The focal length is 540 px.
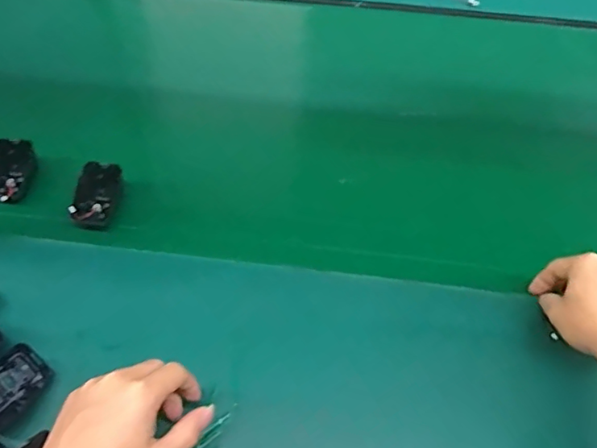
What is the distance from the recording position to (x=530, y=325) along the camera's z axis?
54.0 cm

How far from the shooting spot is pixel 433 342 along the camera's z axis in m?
0.57

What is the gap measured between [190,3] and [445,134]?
0.46m

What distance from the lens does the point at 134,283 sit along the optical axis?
53.1 cm

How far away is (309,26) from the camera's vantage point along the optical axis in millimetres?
845

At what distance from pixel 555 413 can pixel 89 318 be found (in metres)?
0.44

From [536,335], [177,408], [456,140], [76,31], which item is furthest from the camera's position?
[76,31]

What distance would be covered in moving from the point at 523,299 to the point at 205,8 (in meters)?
0.65

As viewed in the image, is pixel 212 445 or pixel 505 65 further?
pixel 505 65

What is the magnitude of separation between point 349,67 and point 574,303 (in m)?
0.47

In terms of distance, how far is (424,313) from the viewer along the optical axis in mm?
572

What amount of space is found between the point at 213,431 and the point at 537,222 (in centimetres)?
44.0

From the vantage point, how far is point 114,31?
830 mm

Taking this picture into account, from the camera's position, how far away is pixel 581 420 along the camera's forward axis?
1.611ft

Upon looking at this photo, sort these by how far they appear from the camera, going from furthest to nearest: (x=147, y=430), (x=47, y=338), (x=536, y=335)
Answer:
(x=536, y=335), (x=47, y=338), (x=147, y=430)

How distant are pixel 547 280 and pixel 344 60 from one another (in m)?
0.43

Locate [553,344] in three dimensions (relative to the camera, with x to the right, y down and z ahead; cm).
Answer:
(24.3, 11.5, 52.6)

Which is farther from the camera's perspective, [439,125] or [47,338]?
[439,125]

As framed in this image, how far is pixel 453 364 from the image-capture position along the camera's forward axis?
55.6cm

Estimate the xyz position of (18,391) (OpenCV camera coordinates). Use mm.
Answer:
(-239, 143, 454)

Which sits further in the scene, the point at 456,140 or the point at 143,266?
the point at 456,140

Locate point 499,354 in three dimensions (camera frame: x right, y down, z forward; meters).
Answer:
(0.200, 0.130, 0.546)

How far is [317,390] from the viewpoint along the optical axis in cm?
52.3
